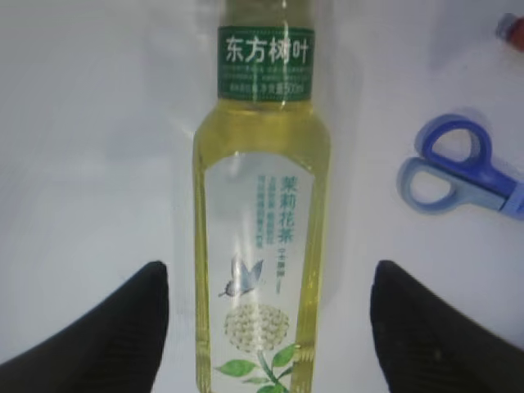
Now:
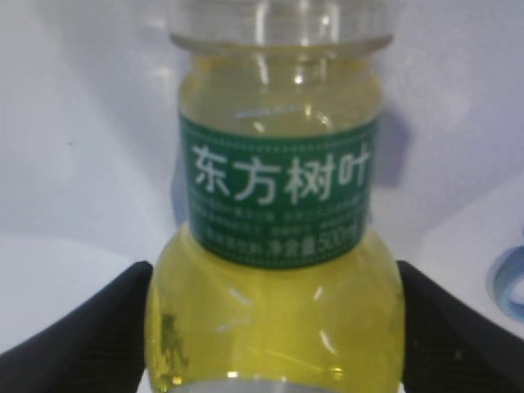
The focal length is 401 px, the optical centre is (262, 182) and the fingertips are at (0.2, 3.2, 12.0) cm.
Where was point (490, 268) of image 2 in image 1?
[400, 168]
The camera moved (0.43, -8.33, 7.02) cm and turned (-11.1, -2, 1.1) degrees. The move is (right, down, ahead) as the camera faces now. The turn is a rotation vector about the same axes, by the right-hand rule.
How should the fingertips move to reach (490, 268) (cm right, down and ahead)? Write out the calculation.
In image 1: (400, 168)
Lens distortion: small
With the camera's turn undone = (400, 168) rotated by (11.1, 2, -1.1) degrees = (419, 85)
Parallax in y = 85 - 268 = -183 px
Pixels from centre = 85 - 182 = -97 px
Depth = (focal length * move down - pixels from centre * move ahead) / parallax = (401 * (-8.33) - (-97) * 7.02) / (-183) = (-3340.33 - (-680.94)) / (-183) = -2659.39 / (-183) = 14.5 cm
Right of the camera ~ 8.1 cm
Down from the camera ~ 3.0 cm
Offset = (right, down, depth) - fingertips = (8.1, 3.0, 14.5) - (0.2, 3.2, 12.0) = (7.9, -0.2, 2.5) cm
Between the fingers? no
